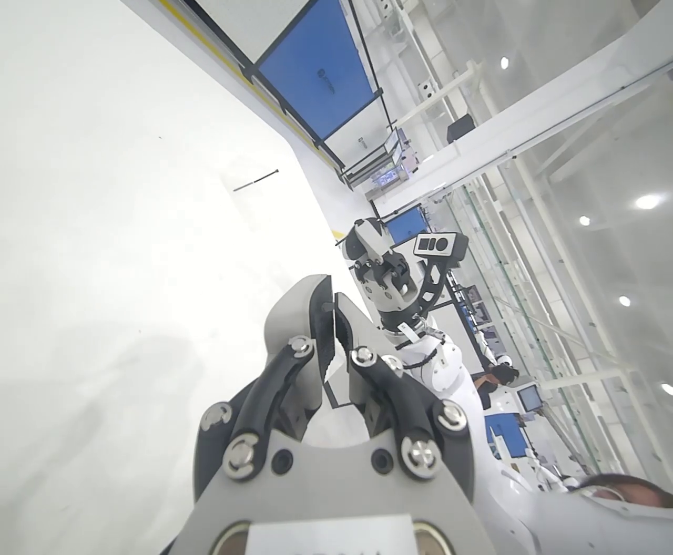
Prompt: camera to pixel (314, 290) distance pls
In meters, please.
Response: 0.112 meters

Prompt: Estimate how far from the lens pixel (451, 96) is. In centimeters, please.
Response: 348.9 centimeters

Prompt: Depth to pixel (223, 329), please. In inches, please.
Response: 9.6 inches

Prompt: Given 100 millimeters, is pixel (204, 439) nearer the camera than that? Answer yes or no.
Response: yes

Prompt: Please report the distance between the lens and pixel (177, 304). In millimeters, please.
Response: 214 millimeters

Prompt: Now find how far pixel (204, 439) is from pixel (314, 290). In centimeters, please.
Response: 6.7 centimeters

